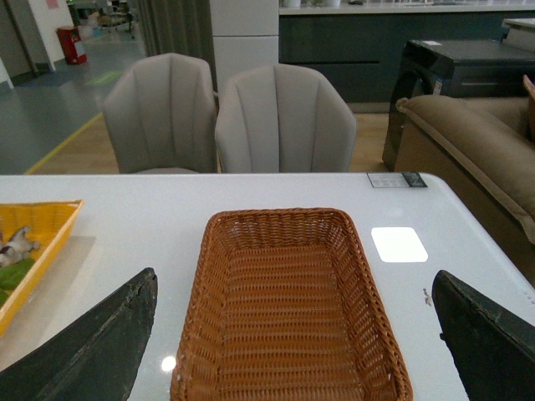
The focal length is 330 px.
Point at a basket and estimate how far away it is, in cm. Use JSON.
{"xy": [287, 322], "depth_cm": 46.5}
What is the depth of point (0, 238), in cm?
61.5
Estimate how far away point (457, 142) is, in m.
1.183
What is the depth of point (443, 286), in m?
0.094
